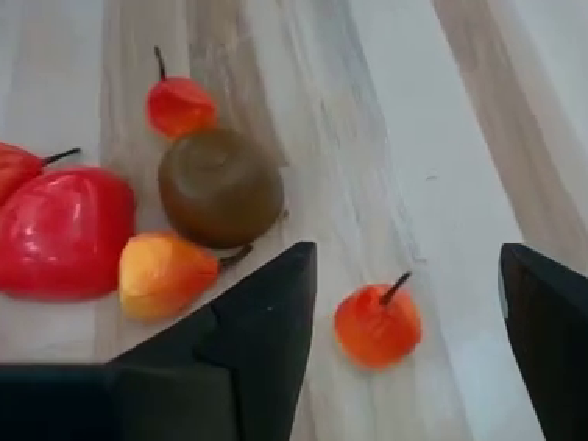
Across the image, toward the small red-orange cherry, which way does the brown ball need to go? Left or right?
right
Is the small red-orange cherry narrower than a width of 0.07 m? Yes or no?
yes
If the robot picked up the small red-orange cherry and carried it over to the brown ball, would it move up or down in the image?
up
